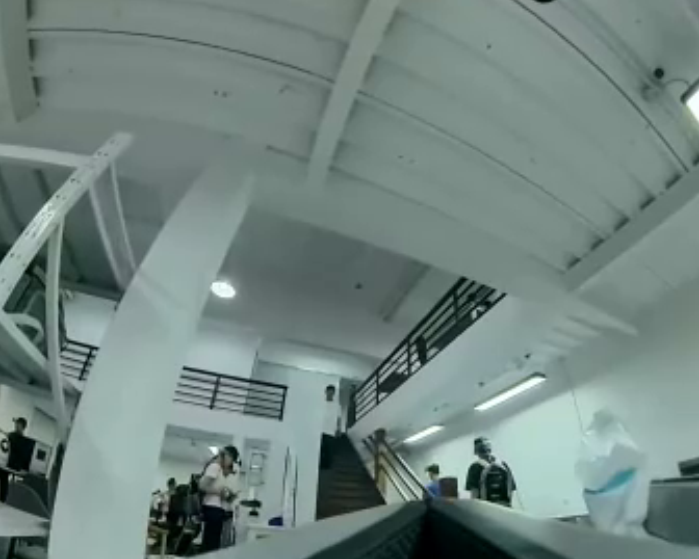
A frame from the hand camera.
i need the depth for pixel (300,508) The camera is 2.36 m from pixel (300,508).
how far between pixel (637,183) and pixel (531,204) 0.73 m
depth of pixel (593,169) Depth: 1.53 m.
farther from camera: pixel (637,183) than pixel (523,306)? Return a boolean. false
